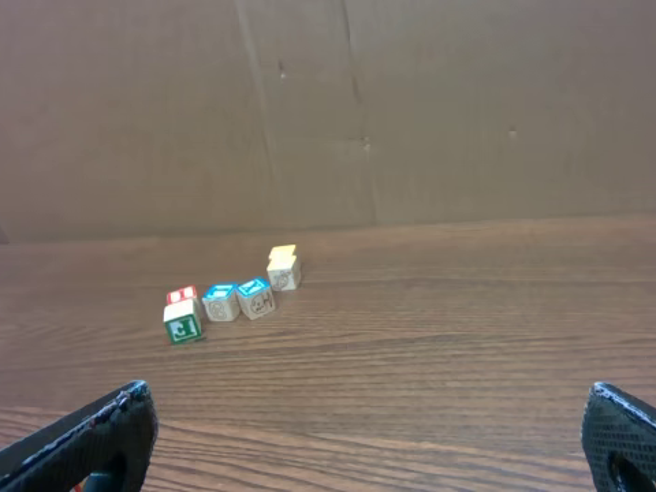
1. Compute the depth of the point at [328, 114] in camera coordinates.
The photo places the point at [328, 114] at a depth of 59.9 cm.
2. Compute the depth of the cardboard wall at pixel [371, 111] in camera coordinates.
The photo places the cardboard wall at pixel [371, 111] at a depth of 58.0 cm.
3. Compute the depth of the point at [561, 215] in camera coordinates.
The photo places the point at [561, 215] at a depth of 55.8 cm.
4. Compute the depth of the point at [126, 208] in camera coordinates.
The photo places the point at [126, 208] at a depth of 79.9 cm.
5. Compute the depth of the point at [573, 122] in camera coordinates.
The photo places the point at [573, 122] at a depth of 50.6 cm.
